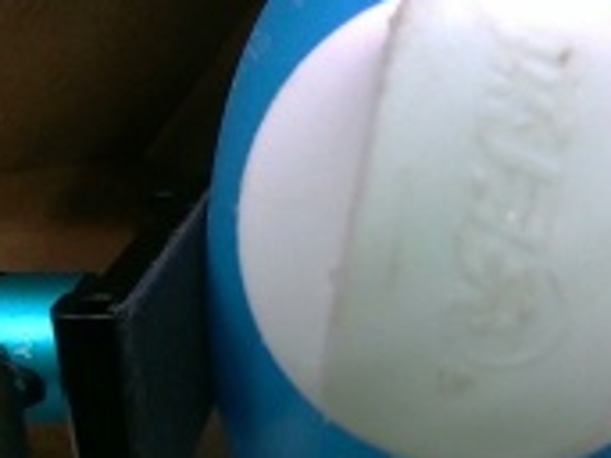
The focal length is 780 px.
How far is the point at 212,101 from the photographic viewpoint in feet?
0.77

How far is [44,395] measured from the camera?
78mm

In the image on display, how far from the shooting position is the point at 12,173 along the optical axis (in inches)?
6.50

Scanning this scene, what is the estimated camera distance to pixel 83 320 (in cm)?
7.3

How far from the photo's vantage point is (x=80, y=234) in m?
0.16

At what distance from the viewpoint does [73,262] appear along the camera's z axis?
152 mm

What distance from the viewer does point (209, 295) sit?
89 mm

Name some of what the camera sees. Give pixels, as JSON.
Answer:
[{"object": "blue bottle", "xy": [466, 252]}]

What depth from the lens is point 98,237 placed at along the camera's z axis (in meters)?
0.17
